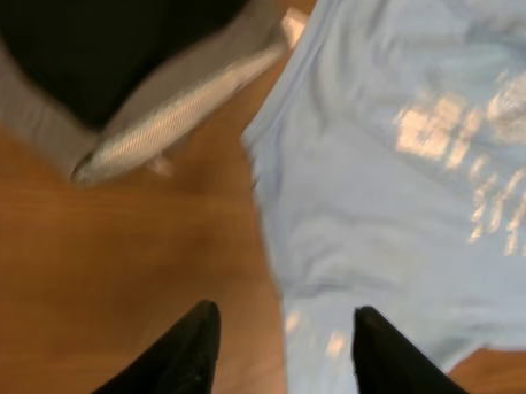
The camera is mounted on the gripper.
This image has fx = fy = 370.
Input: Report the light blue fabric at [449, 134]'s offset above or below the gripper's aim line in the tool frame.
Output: down by 5.1cm
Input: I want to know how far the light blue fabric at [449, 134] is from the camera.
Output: 39.5cm
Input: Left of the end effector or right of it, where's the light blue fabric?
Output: right
